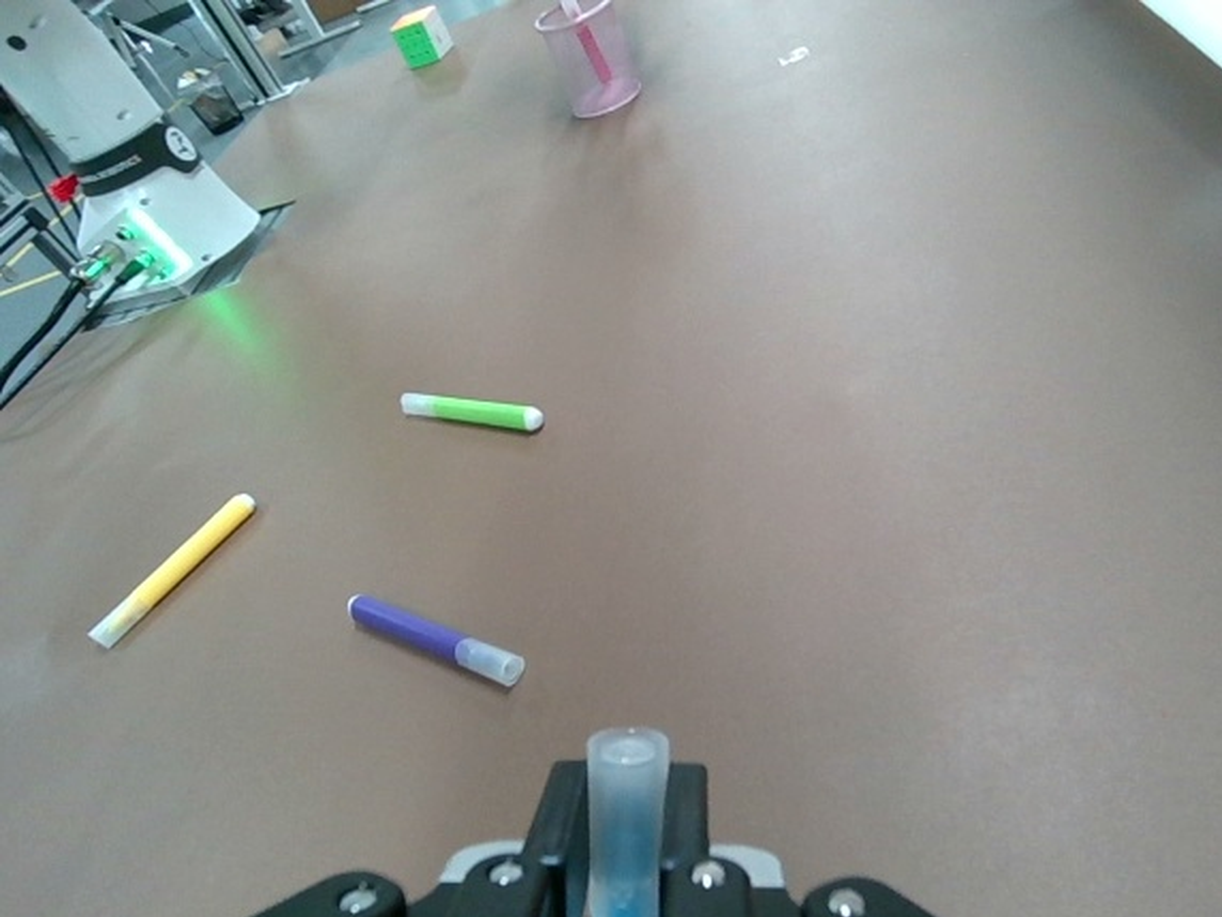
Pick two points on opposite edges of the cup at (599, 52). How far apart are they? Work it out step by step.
Real span ≈ 7.5 cm
Opposite edges: (559, 69), (624, 43)
Span in pixels = √((624 - 559)² + (69 - 43)²) = 70 px
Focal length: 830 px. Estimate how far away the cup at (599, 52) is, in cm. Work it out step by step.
Distance = focal length × real span / span in pixels = 830 × 7.5 / 70 = 88.9 cm
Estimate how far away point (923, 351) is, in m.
0.475
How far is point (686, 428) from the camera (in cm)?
49.7
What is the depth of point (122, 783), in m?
0.451
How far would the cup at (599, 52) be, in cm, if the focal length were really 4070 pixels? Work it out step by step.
Distance = focal length × real span / span in pixels = 4070 × 7.5 / 70 = 436.1 cm
